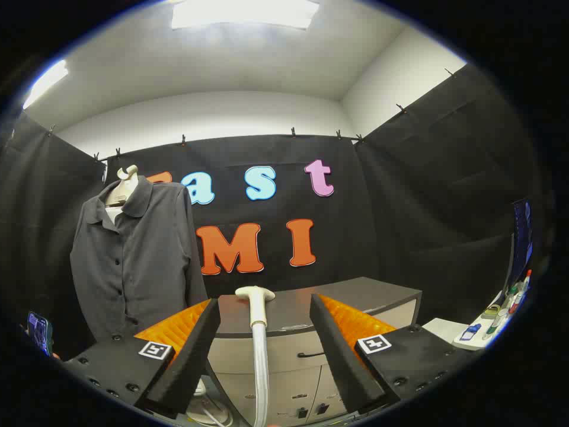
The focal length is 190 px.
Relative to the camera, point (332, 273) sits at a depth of 1.18 meters.
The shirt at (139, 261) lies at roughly 0.39 meters from the camera.
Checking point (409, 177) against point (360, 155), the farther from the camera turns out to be point (360, 155).
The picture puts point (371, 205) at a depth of 1.37 meters.
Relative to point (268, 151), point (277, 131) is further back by 0.68 meters.
